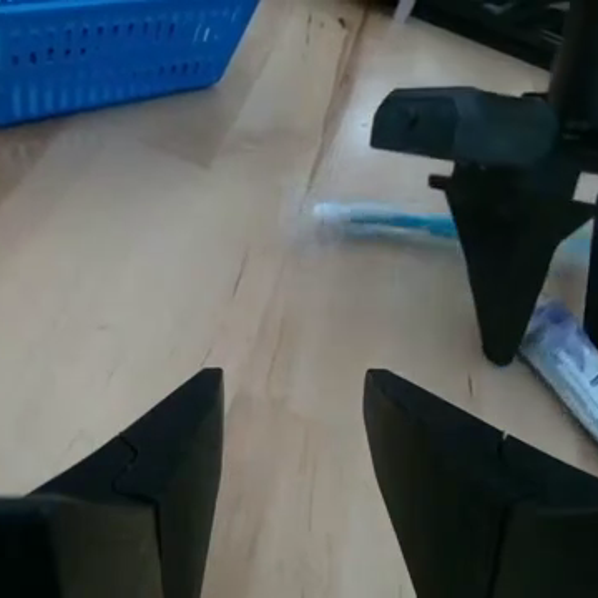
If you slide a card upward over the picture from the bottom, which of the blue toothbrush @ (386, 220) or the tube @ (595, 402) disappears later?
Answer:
the blue toothbrush
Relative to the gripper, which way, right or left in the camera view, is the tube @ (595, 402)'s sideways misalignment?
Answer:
right
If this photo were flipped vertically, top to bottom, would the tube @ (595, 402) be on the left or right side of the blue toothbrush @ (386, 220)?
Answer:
right
